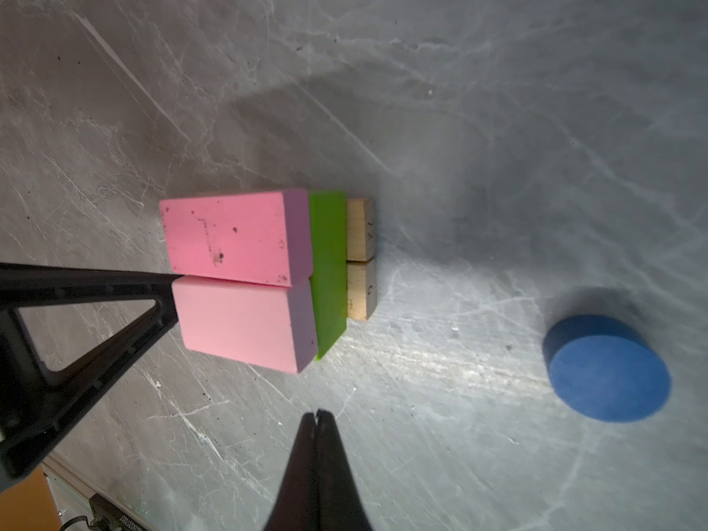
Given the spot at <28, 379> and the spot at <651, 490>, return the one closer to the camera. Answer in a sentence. For the spot at <28, 379> versus the spot at <651, 490>, closer to the camera is the spot at <28, 379>.
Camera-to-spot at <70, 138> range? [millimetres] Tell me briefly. The depth of the spot at <70, 138> is 217 mm.
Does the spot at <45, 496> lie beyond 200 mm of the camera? Yes
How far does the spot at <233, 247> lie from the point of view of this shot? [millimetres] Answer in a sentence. Measured from the camera, the spot at <233, 247> is 98 mm away.
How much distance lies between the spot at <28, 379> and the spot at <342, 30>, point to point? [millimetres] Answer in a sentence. The distance from the spot at <28, 379> to the spot at <342, 30> is 172 mm.
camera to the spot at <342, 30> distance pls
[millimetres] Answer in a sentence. The estimated depth of the spot at <342, 30> from the camera is 124 mm.
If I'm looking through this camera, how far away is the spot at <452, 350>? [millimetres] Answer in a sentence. The estimated depth of the spot at <452, 350> from the camera is 143 mm.
